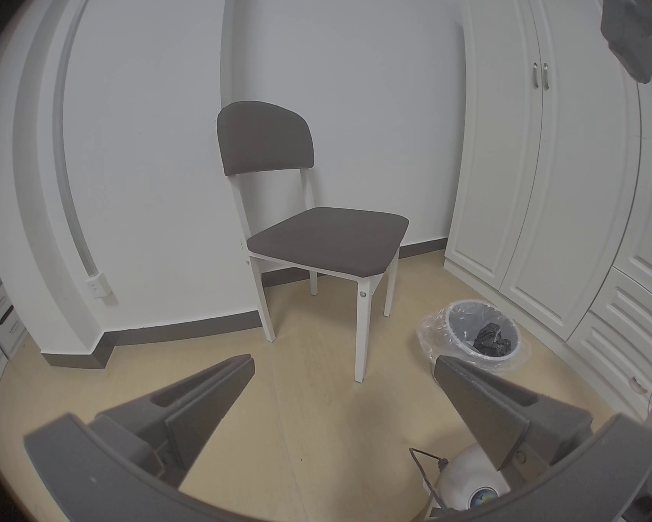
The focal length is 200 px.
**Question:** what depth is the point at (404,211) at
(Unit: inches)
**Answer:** 43.4 inches

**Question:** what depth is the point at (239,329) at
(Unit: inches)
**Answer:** 31.0 inches

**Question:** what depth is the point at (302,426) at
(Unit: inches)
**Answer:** 18.3 inches

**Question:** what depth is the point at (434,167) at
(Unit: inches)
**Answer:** 40.0 inches

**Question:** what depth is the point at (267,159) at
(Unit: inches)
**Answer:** 20.5 inches

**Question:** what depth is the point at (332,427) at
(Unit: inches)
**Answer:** 18.1 inches

